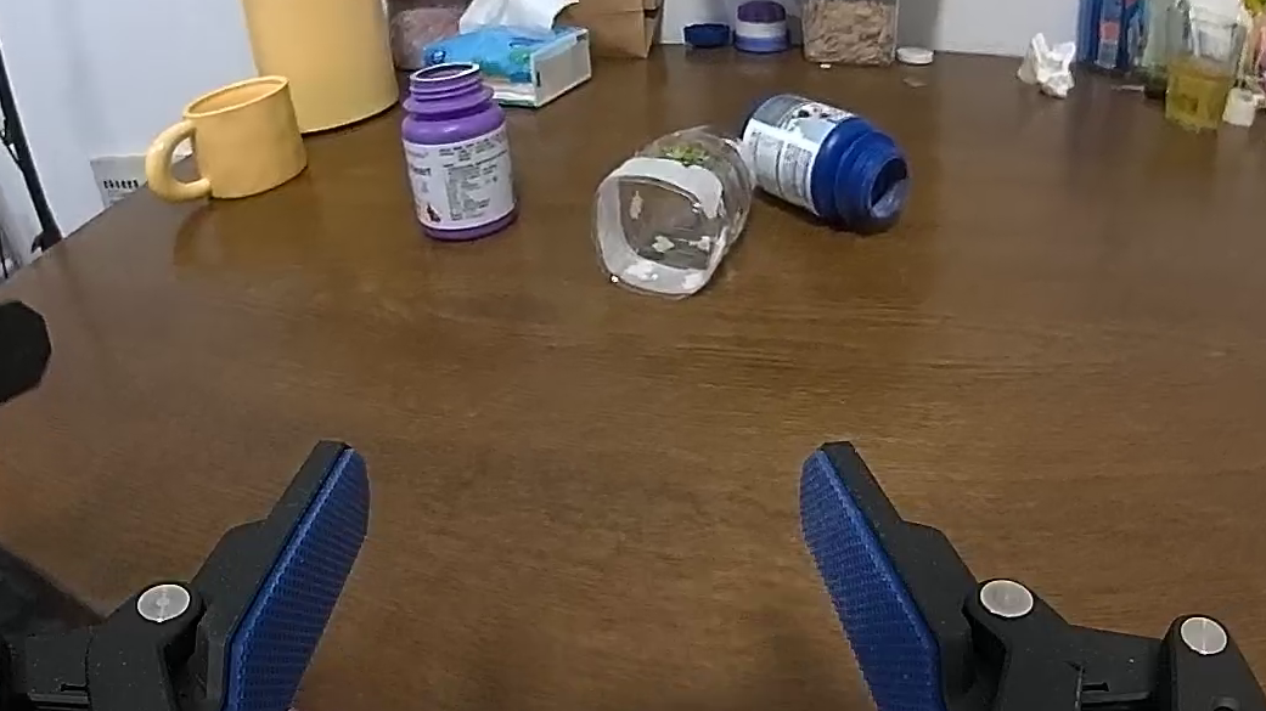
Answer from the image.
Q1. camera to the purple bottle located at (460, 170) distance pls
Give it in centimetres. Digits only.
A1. 43.0

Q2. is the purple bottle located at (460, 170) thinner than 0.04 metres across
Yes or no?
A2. No.

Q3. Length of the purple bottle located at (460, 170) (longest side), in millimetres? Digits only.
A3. 105

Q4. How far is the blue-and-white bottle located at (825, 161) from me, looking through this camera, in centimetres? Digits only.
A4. 39.6

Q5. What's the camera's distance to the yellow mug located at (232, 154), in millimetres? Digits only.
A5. 548

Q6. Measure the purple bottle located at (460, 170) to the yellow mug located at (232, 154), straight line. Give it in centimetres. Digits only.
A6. 24.0

